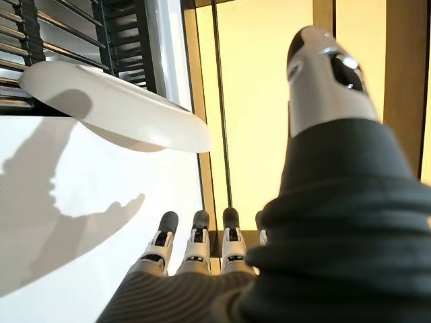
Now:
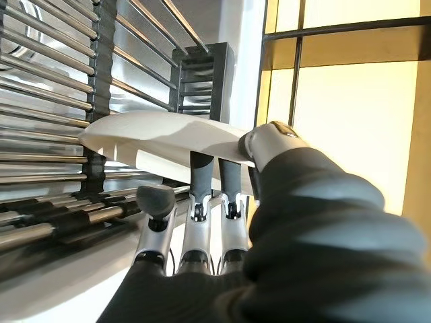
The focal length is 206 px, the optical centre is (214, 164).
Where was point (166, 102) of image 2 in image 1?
[95, 39]
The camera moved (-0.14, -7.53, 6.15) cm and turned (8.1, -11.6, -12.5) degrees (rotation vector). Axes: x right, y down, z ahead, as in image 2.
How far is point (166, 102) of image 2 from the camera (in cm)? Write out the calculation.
Match in image 1: (95, 39)
Lens distortion: small
With the camera's turn undone = (95, 39) rotated by (-8.1, 11.6, 12.5) degrees = (173, 68)
Shift in y = 68 - 102 = -34 px
Pixels from centre = 68 - 164 = -96 px
Depth = (focal length × move down - pixels from centre × move ahead) / shift = (206 × (-7.53) - (-96) × 6.15) / (-34) = (-1551.18 - (-590.4)) / (-34) = -960.78 / (-34) = 28.3 cm
